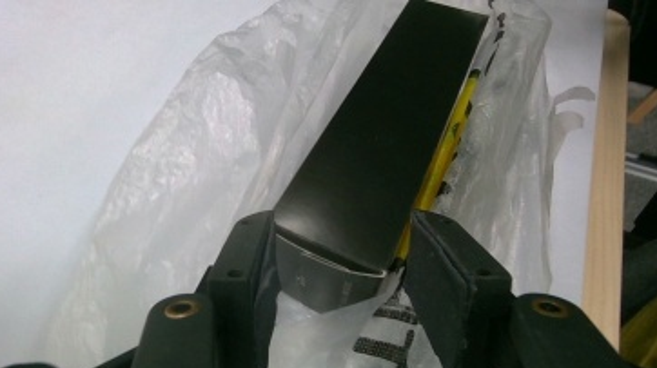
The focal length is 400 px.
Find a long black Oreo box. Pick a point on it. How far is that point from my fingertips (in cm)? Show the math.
Where the fingertips would meet: pixel (338, 243), depth ≈ 11.4 cm
Long black Oreo box: pixel (343, 207), depth ≈ 15.2 cm
Ahead = object depth - fingertip depth = 15.2 - 11.4 = 3.8 cm
Right of the fingertips ≈ 0.5 cm
Down from the fingertips ≈ -1.1 cm
Distance = √(ahead² + right² + down²) = √(3.8² + 0.5² + (-1.1)²) = 4.0 cm
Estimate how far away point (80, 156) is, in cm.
23.7
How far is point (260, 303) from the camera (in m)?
0.078
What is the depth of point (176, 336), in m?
0.062
